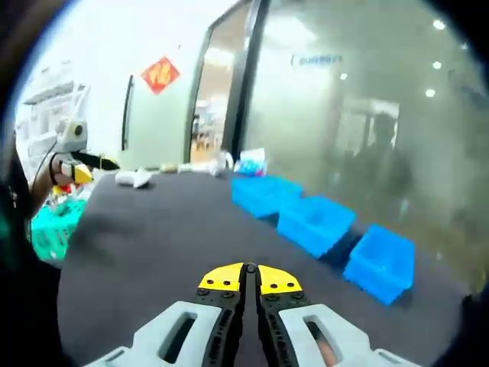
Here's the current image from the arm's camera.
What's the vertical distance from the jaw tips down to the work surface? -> The drop is 88 mm.
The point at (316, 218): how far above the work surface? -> It's 0 mm up.
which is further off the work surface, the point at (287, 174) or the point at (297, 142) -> The point at (297, 142) is higher.
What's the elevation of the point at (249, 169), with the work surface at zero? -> Its height is 33 mm.
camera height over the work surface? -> It's 181 mm up.
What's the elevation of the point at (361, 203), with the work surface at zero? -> Its height is 47 mm.
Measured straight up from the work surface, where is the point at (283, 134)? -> It's 196 mm up.
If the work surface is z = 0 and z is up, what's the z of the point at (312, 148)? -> Its height is 168 mm.
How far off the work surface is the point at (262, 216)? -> It's 0 mm up.
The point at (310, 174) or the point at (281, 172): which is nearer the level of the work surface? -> It's the point at (281, 172).
